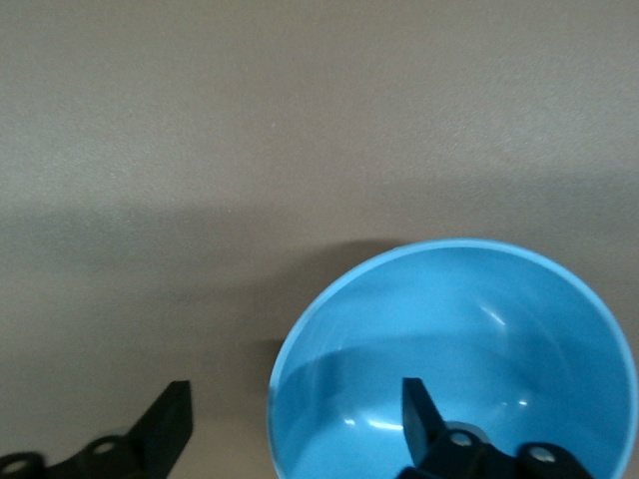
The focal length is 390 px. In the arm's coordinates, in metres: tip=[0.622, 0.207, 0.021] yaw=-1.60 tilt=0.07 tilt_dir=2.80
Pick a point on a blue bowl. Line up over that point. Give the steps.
Blue bowl: pixel (517, 351)
Spot straight below the gripper: (298, 390)
Gap right in the picture ≈ 0.098 m
Gap up in the picture ≈ 0.011 m
Picture right, in the arm's axes = (cos(yaw), sin(yaw)) = (cos(-1.60), sin(-1.60)) = (-0.029, -1.000)
Picture up, in the arm's axes = (-sin(yaw), cos(yaw)) = (1.000, -0.029)
Move = gap right × picture right + gap up × picture up = 0.098 × (-0.029, -1.000) + 0.011 × (1.000, -0.029) = (0.008, -0.098) m
Goal = tip + move = (0.622, 0.207) + (0.008, -0.098) = (0.630, 0.109) m
Length of the move = √(0.008² + (-0.098)²) = 0.098 m
Lined up before the move (within 0.02 m)? 0.098 ≥ 0.02, so no
